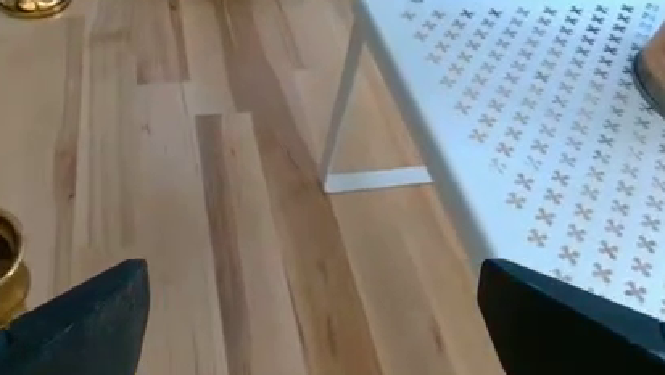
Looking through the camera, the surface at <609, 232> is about 19 centimeters away.
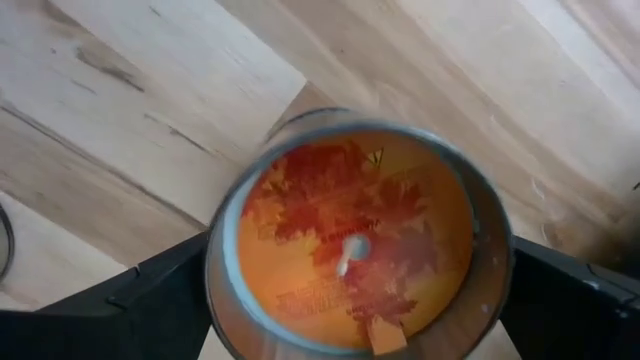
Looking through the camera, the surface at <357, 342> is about 10 centimeters away.
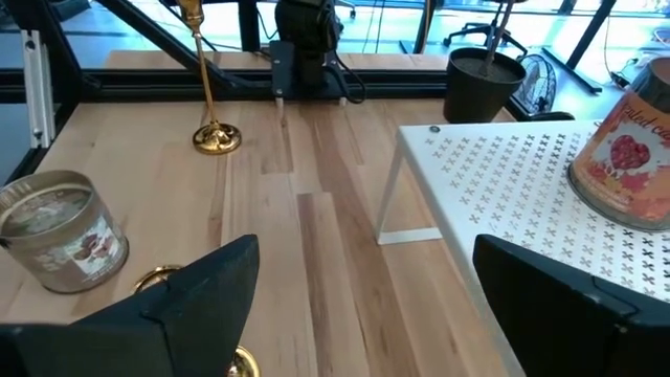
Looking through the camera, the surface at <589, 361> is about 6 centimeters away.
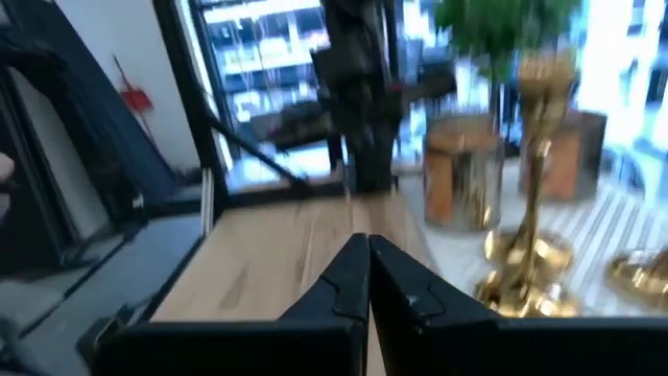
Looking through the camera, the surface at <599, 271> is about 26 centimeters away.
